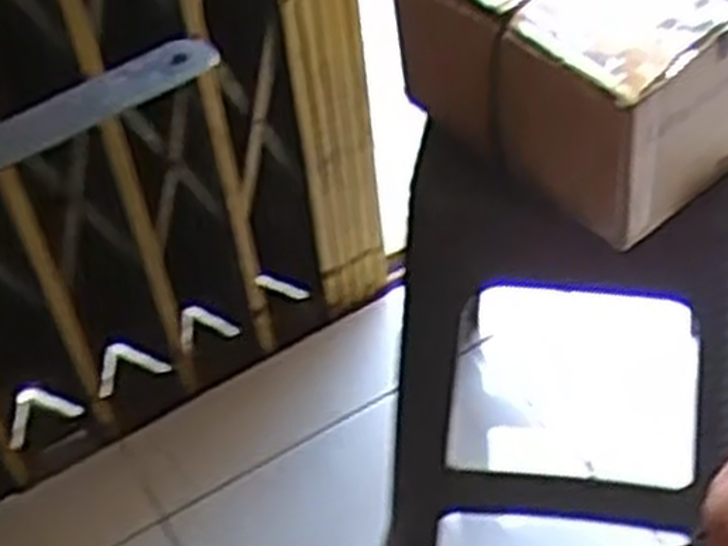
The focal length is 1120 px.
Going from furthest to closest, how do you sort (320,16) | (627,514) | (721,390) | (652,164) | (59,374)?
1. (59,374)
2. (320,16)
3. (627,514)
4. (721,390)
5. (652,164)

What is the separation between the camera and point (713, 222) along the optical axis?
0.80 metres

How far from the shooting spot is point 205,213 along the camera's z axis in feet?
4.04

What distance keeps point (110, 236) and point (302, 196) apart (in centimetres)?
23.7

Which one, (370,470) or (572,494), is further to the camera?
(370,470)

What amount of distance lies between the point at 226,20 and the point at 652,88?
50.7 centimetres

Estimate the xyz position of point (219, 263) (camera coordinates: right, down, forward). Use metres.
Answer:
(-0.167, -0.012, 1.322)

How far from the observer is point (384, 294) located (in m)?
1.41

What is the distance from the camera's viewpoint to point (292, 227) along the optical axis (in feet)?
4.43

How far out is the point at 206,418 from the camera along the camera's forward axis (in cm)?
128.6

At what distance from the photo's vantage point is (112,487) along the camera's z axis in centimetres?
123.0

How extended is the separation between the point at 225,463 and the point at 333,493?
0.412 ft

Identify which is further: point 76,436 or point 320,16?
point 76,436

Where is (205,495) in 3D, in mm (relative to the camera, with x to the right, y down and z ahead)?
(-168, 238, 1221)

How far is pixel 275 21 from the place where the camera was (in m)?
1.11

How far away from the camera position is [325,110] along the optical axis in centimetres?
124.4

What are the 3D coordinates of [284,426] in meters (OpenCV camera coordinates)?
(-0.089, 0.173, 1.280)

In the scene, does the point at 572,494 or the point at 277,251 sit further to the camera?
the point at 277,251

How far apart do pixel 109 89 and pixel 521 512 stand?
0.70m

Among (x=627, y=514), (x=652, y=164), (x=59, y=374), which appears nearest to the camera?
(x=652, y=164)

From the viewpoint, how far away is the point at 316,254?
1.41 m

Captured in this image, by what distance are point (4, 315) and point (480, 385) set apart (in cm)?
58.6

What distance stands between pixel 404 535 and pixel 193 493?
0.890ft
